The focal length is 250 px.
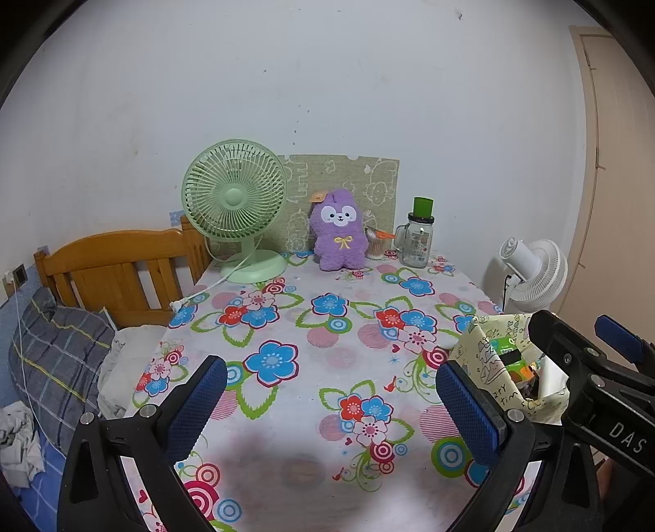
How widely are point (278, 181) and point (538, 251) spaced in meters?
0.893

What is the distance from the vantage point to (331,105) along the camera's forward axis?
21.66 inches

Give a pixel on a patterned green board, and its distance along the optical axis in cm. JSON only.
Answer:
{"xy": [369, 180], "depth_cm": 66.7}

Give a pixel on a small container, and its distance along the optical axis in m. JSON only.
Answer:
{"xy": [376, 246], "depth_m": 0.677}

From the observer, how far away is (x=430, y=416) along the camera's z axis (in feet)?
0.890

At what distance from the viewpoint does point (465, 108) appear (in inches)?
22.38

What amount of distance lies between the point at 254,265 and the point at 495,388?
55.4 cm

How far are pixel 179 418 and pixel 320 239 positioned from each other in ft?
1.898

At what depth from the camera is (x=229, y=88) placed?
0.481 m

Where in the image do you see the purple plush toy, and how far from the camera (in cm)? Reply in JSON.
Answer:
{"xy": [339, 235], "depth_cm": 60.6}

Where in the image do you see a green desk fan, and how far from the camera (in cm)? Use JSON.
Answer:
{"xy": [236, 203], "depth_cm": 43.1}

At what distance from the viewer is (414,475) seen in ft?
0.667

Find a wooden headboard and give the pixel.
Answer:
(111, 270)

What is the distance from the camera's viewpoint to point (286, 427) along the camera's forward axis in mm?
263

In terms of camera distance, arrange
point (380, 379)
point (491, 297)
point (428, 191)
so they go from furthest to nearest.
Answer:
1. point (491, 297)
2. point (428, 191)
3. point (380, 379)

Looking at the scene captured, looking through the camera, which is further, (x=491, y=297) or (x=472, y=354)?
(x=491, y=297)

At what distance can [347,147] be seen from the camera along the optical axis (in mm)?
615

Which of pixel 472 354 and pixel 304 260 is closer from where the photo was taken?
pixel 472 354

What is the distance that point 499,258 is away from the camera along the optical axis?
85.2 centimetres

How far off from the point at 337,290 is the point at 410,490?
1.361 ft

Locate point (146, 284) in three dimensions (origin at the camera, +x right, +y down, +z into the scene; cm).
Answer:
(-62.8, -0.6, 69.4)

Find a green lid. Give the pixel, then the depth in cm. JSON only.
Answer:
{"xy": [423, 207], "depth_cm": 58.7}

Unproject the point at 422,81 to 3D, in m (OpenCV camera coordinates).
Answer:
(0.273, -0.607, 0.524)
